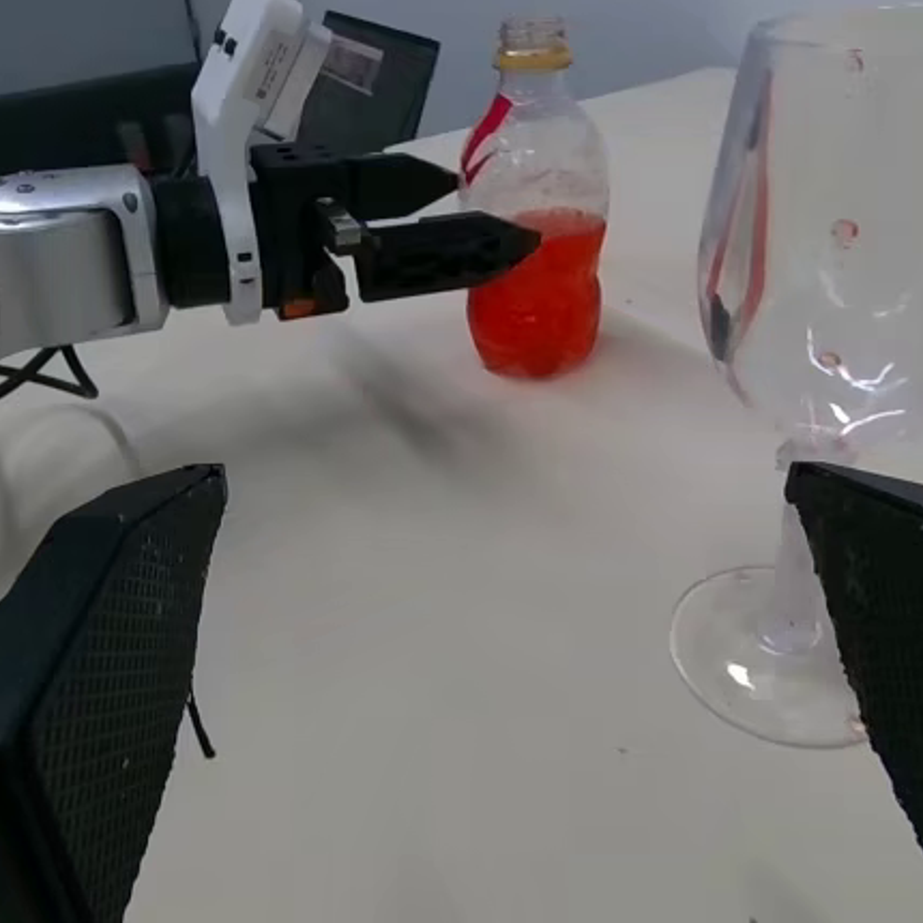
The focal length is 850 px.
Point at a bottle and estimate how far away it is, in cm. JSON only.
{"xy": [533, 162], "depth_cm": 35.2}
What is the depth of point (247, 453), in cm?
38.0
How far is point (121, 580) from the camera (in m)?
0.071
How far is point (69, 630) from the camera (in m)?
0.063
